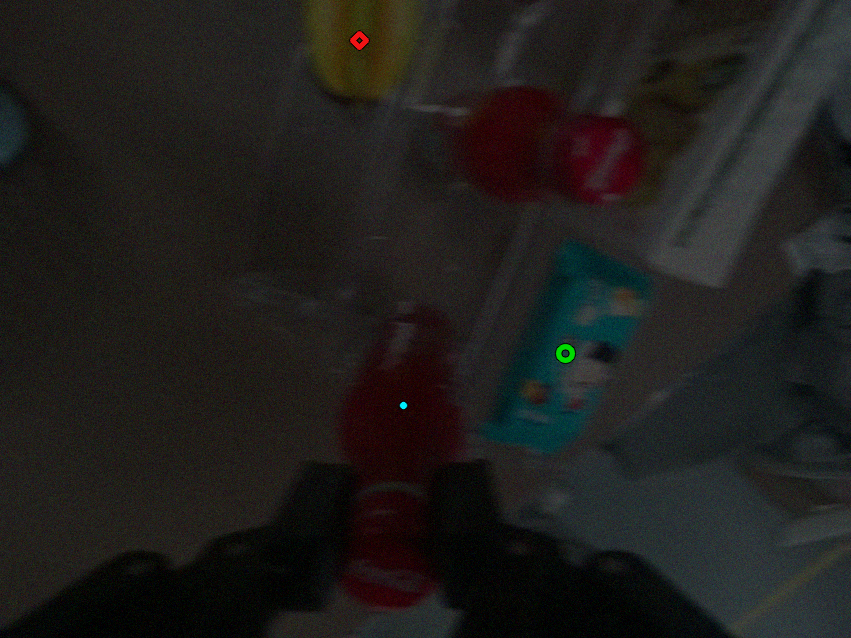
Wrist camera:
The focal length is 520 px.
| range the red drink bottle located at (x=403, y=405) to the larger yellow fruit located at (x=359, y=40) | 250mm |
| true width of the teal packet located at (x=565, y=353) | 52mm |
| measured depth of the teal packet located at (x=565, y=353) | 271mm |
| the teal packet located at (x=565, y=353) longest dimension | 116mm |
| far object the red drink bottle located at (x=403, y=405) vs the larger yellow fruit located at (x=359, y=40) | the larger yellow fruit |
